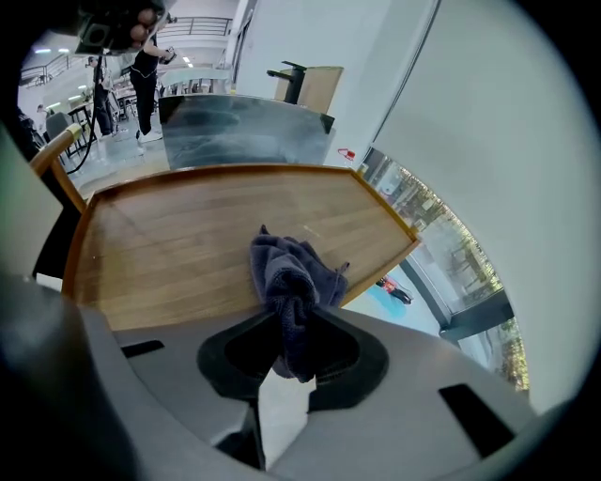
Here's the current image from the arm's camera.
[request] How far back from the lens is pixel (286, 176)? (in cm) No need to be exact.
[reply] 29 cm
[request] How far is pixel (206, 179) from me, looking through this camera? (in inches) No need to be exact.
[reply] 9 in
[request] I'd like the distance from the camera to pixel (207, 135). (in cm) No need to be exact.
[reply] 28 cm
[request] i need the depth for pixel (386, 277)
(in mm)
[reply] 490 mm
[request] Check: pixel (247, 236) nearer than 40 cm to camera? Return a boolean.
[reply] True
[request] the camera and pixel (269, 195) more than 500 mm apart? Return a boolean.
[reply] False
